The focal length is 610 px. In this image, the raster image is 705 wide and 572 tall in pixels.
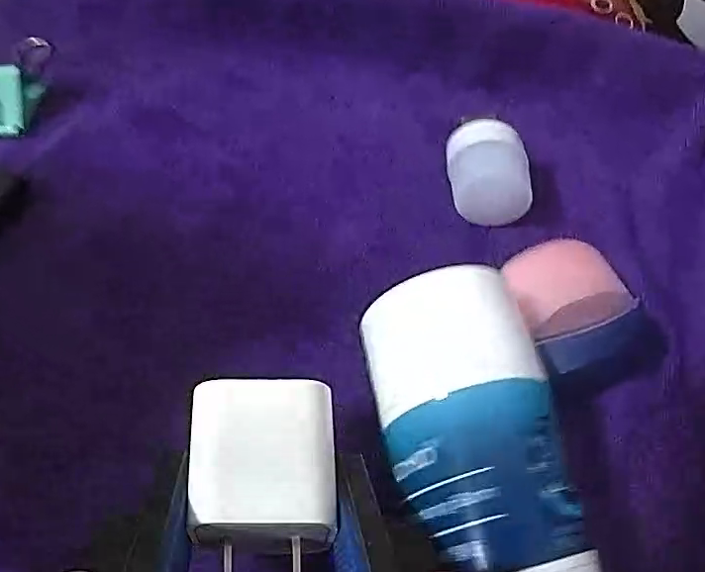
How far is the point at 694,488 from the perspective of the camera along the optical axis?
0.415ft

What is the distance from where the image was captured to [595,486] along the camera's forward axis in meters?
0.13

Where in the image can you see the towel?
(251,140)

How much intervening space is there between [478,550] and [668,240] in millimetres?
115

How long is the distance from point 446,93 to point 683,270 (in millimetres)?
95

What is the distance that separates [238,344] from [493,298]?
66 millimetres

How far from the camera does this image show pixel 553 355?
0.13 meters

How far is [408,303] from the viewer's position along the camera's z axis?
12.2 centimetres

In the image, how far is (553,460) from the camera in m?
0.10

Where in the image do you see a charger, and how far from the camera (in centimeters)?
(262, 461), 10.5 centimeters

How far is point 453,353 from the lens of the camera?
4.49 inches

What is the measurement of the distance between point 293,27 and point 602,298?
5.39 inches

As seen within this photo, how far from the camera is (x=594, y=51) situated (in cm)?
17.8

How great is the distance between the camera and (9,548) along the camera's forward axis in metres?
0.12

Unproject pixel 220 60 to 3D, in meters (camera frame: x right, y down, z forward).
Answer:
(-0.046, -0.082, 0.207)

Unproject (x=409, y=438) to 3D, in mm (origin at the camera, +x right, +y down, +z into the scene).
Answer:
(11, 28, 109)

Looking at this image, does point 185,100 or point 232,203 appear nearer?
point 232,203

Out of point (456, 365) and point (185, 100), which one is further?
point (185, 100)

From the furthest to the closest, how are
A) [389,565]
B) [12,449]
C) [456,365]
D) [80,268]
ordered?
1. [80,268]
2. [12,449]
3. [456,365]
4. [389,565]
